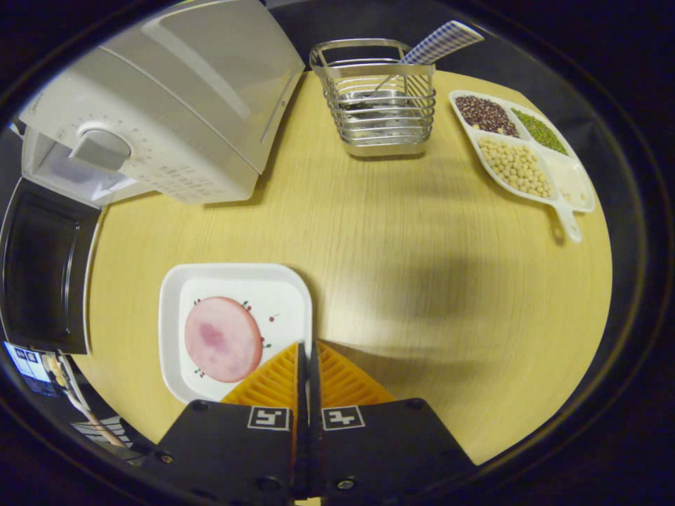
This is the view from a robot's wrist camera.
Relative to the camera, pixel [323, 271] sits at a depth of one hundred fifty-one millimetres.
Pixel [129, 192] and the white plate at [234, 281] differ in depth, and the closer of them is the white plate at [234, 281].
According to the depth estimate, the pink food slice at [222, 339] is one hundred thirty-nine millimetres from the camera.
